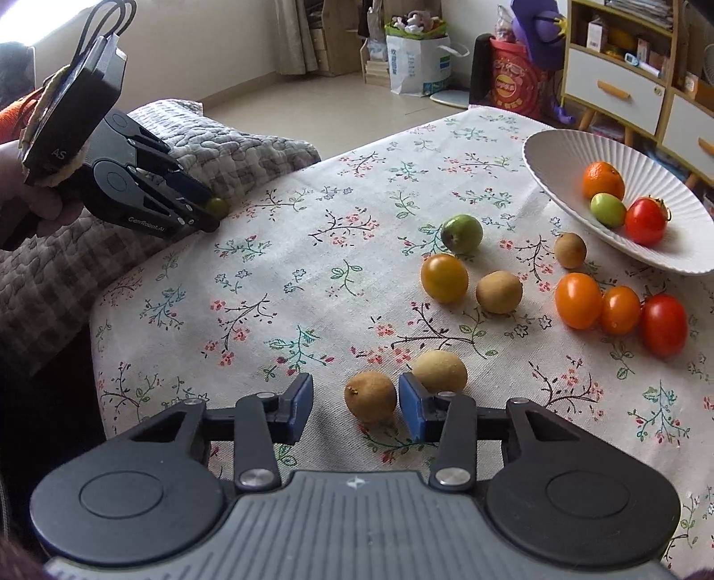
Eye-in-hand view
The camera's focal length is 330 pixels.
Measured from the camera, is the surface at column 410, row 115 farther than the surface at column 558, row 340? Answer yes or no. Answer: Yes
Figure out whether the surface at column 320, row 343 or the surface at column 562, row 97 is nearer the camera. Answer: surface at column 320, row 343
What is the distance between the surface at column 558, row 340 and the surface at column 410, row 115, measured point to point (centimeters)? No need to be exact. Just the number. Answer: 128
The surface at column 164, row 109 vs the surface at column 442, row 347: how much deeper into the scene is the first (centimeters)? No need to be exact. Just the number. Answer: 26
